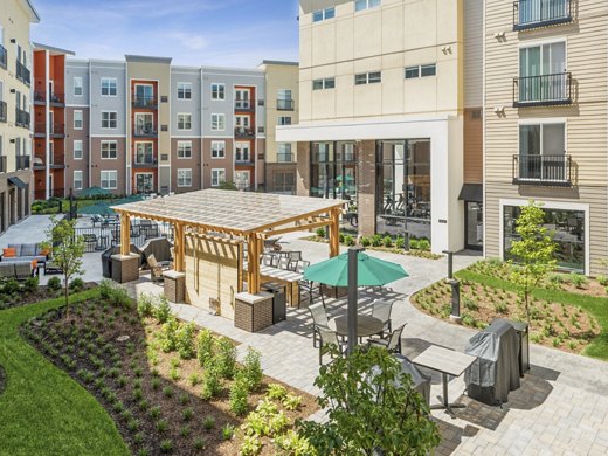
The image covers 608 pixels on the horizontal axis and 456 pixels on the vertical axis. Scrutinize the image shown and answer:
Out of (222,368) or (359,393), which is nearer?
(359,393)

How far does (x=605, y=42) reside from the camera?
64.5 ft

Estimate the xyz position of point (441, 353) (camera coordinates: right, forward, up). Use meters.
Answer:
(2.75, 9.93, -2.52)

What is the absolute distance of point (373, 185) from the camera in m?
28.3

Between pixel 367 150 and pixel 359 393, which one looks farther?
pixel 367 150

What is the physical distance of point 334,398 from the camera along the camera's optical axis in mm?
4972

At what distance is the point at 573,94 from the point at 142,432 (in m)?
20.3

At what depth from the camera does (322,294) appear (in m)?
16.6

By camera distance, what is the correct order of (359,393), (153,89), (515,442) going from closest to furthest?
(359,393), (515,442), (153,89)

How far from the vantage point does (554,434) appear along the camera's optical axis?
872cm

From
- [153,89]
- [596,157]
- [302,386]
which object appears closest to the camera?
[302,386]

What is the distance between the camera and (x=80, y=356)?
11763 millimetres

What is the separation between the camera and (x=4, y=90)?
97.9ft

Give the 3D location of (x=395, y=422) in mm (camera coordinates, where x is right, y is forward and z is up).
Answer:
(876, 4722, -1862)

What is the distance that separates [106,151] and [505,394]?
166 ft

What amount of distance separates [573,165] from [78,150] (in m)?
47.6

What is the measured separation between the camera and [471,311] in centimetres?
1573

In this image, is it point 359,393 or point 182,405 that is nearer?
point 359,393

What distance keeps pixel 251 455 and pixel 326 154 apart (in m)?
24.7

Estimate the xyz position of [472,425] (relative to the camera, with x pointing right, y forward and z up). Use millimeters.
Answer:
(3063, 9015, -3578)

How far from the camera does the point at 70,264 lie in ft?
47.3

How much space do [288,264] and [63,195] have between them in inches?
1594

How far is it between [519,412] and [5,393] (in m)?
10.1
